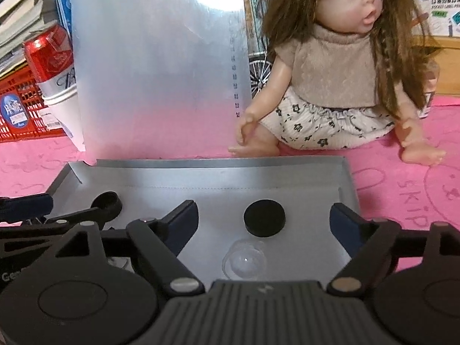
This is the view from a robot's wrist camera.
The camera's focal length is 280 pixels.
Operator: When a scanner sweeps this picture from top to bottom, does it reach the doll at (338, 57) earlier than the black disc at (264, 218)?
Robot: yes
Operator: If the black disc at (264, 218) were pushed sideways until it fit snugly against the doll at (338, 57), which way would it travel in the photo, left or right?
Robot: right
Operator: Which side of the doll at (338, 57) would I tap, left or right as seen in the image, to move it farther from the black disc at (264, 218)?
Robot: left
